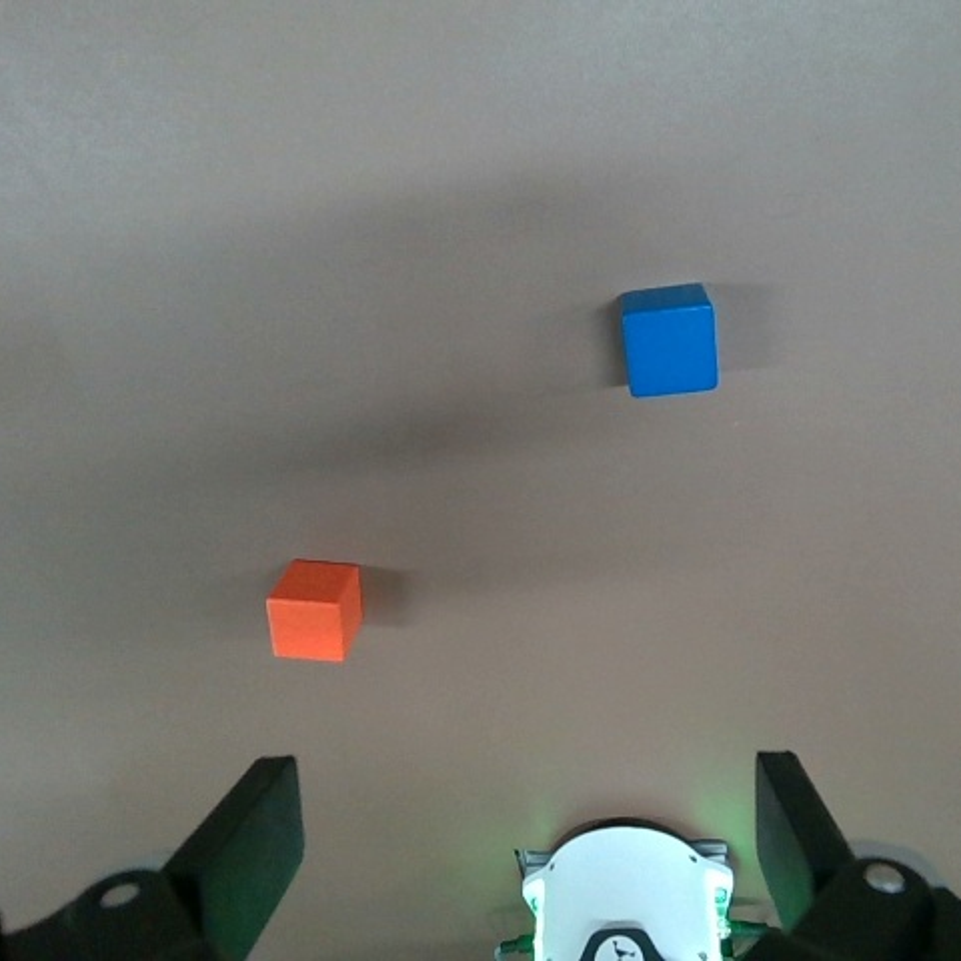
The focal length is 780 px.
Would sliding the blue block near (669,321) a little leftward in the image bring it nearer to the small orange-red matte cube near (315,605)?
Answer:
yes
If the left half of the photo were blacked out, could you still see the blue block near (669,321)?
Answer:
yes
If the gripper needs to retreat from the small orange-red matte cube near (315,605), does it go left or right from the camera's viewpoint?
Answer:
right
If the robot must leave behind whichever item appears nearer the bottom of the photo, which of the small orange-red matte cube near (315,605) or the blue block near (669,321) does it take?
Answer:
the blue block
A scanner reads this picture one horizontal line at a time, beginning with the bottom line. Which of the small orange-red matte cube near (315,605) or the blue block near (669,321) does it reach first?
Answer:
the small orange-red matte cube
